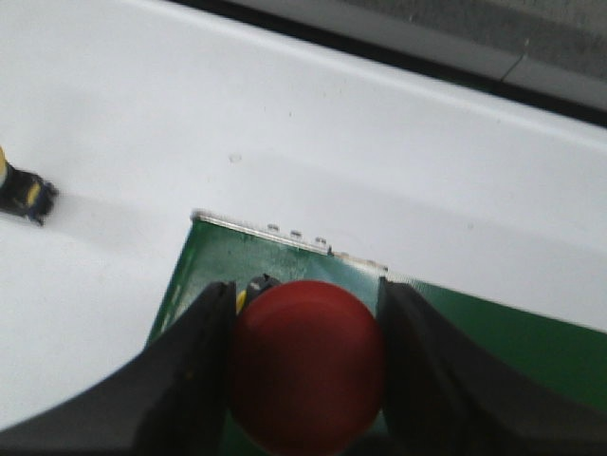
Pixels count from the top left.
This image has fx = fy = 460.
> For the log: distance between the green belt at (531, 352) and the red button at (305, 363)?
7.5 inches.
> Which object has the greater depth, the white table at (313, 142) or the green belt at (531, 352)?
The white table.
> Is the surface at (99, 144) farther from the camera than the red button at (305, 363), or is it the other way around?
The surface at (99, 144).
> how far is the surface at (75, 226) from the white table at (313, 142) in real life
6.9 inches.
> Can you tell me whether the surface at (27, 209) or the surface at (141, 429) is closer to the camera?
The surface at (141, 429).
